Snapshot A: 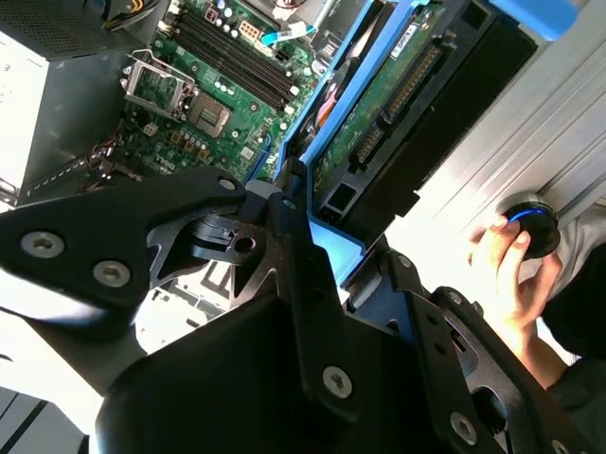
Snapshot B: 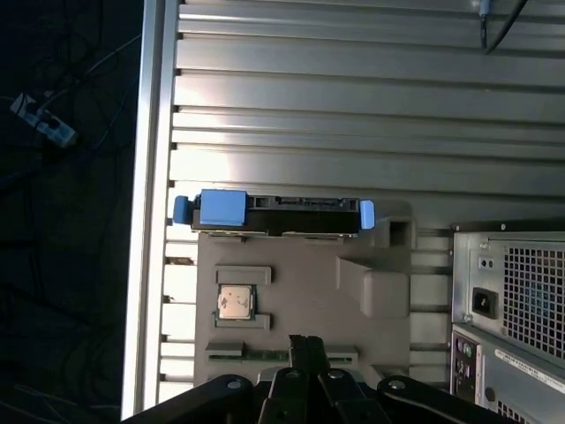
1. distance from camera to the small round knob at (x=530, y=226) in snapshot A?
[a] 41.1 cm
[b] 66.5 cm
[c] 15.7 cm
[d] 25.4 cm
a
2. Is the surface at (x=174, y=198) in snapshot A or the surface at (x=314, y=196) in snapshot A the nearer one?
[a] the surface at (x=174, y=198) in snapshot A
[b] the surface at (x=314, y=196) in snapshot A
a
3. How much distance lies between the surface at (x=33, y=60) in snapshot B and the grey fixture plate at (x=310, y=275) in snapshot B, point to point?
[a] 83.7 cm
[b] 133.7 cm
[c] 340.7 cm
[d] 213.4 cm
b
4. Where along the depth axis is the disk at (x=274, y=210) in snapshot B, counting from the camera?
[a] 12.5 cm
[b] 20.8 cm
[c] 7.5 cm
b
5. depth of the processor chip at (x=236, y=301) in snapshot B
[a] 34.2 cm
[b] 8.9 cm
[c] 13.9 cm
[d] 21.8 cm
a
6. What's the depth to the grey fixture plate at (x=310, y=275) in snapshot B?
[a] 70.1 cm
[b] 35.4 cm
b
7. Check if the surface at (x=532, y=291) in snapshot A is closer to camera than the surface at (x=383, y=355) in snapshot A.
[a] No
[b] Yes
a
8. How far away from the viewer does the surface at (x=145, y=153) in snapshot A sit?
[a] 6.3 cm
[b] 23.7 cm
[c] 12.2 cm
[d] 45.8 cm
d
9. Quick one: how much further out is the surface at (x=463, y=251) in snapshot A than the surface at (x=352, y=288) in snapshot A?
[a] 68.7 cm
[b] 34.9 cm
b
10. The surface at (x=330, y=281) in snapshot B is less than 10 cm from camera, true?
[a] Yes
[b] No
b
